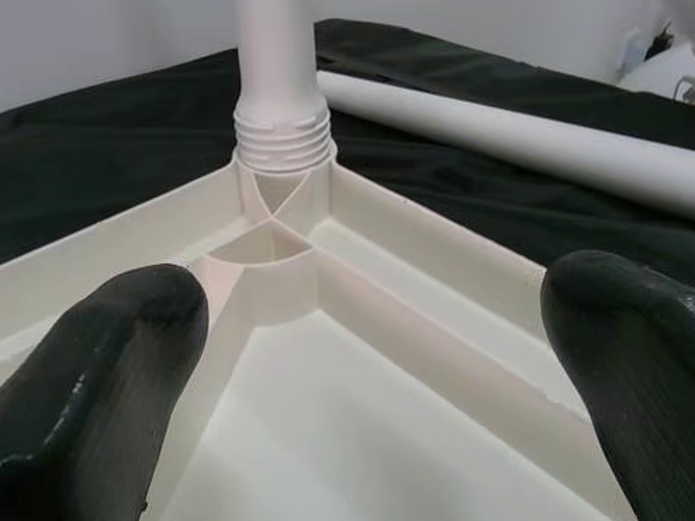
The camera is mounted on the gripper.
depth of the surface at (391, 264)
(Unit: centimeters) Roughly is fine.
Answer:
26 cm.
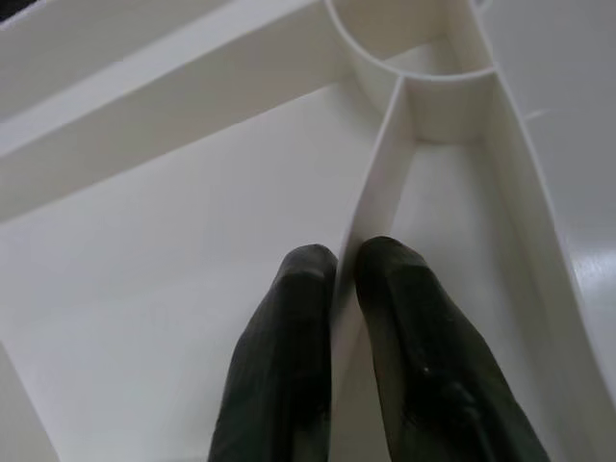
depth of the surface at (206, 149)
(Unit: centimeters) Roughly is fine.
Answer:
15 cm.
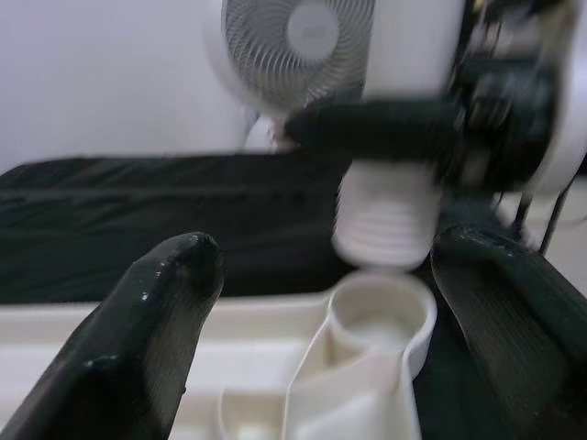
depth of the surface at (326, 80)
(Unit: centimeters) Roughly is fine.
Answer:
56 cm.
